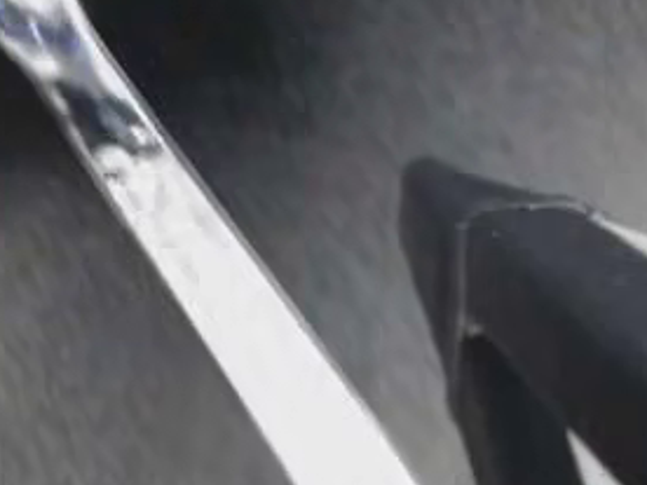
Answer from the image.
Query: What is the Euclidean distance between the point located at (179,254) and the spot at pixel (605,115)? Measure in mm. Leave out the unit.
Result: 52
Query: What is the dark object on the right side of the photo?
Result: a black gripper finger
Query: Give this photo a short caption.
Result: Close-up on a dark grey surface
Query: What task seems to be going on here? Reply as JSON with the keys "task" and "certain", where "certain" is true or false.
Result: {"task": "picking up or placing a shiny, slender object", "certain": false}
